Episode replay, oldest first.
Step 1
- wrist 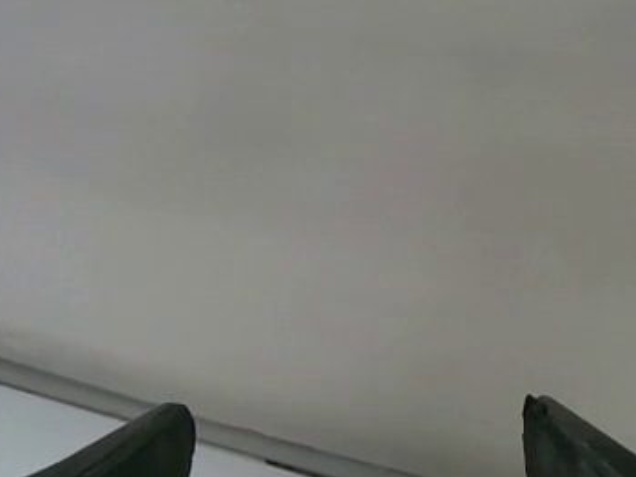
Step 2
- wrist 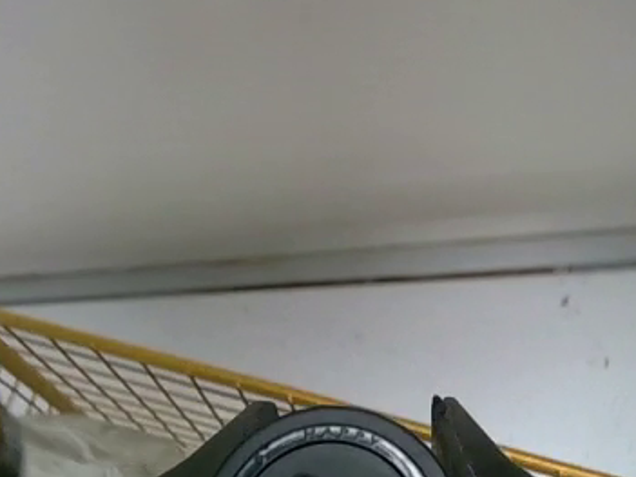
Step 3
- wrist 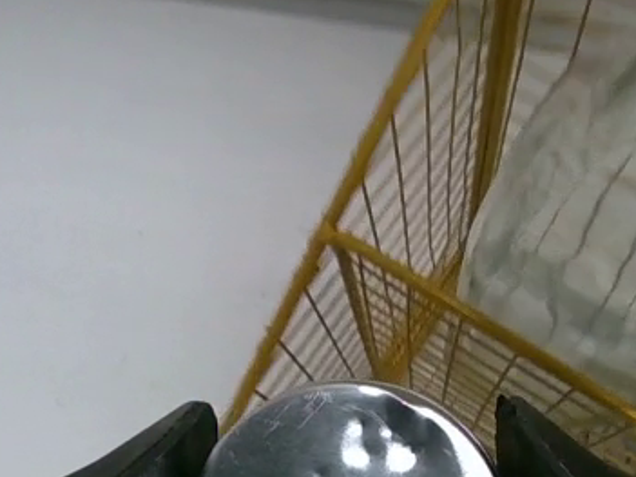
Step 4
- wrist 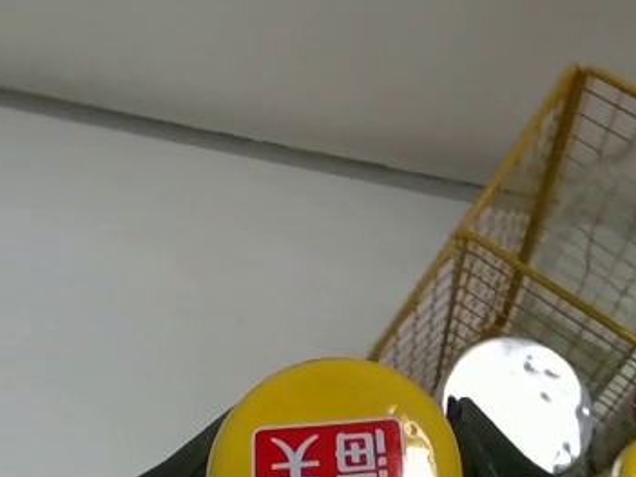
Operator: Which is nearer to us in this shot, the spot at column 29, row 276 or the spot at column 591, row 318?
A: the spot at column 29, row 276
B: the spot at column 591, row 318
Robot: B
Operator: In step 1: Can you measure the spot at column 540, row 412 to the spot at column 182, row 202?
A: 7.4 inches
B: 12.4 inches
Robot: B
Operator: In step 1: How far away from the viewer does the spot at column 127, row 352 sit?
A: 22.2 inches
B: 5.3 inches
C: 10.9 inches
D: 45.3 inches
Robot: A
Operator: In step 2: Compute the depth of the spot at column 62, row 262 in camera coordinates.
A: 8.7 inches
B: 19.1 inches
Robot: B
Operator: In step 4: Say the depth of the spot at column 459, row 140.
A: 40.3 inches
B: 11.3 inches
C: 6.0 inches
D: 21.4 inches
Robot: D
